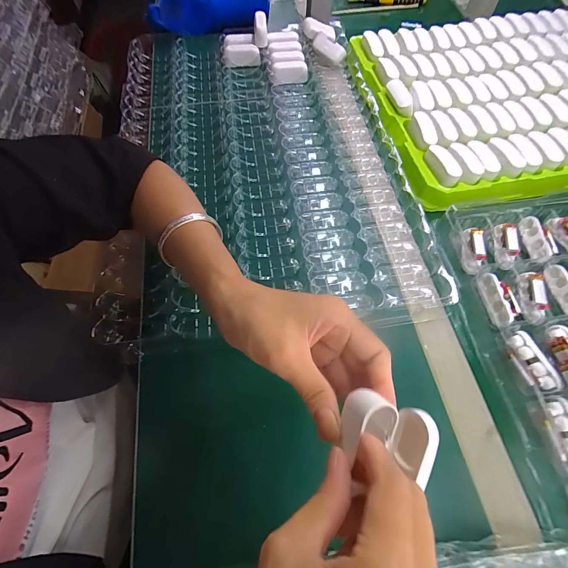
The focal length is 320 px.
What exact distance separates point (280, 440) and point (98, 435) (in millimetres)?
204

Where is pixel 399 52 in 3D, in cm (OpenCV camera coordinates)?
(19.9, -39.9, 54.2)

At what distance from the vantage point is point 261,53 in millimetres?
562

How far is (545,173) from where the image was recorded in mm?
425

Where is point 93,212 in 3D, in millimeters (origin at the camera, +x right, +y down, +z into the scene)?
(-166, -62, 276)

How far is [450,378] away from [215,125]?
1.577ft

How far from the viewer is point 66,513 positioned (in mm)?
296

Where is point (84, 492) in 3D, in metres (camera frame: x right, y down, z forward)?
(-0.198, 0.207, 0.317)

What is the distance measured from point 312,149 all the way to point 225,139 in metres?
0.129

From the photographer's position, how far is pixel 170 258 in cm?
28.8

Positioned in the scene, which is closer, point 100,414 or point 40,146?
point 40,146

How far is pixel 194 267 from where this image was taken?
0.835 feet

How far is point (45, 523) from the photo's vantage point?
276 mm

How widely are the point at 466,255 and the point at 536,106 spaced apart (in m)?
0.294

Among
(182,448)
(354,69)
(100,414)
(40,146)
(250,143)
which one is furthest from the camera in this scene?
(354,69)

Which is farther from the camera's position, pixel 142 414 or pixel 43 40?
pixel 43 40

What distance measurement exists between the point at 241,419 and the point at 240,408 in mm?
10

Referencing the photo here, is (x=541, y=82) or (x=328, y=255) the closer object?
(x=328, y=255)

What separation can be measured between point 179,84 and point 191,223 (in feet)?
1.243

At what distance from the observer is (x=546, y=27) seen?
55.8 cm

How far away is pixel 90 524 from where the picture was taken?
0.308m

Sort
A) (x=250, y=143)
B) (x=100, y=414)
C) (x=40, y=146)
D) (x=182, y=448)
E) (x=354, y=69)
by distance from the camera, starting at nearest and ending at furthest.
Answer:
(x=40, y=146)
(x=182, y=448)
(x=100, y=414)
(x=250, y=143)
(x=354, y=69)

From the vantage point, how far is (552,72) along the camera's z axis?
503mm
